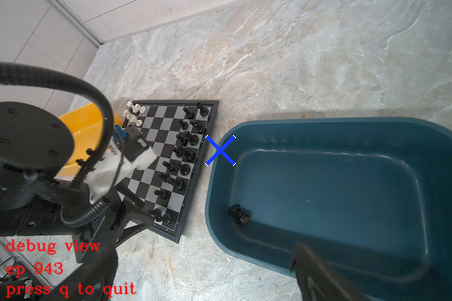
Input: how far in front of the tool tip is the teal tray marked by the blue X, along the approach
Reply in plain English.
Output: Around 18.0 cm to go.
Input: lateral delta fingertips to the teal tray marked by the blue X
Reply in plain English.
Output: From here, 2.8 cm right.
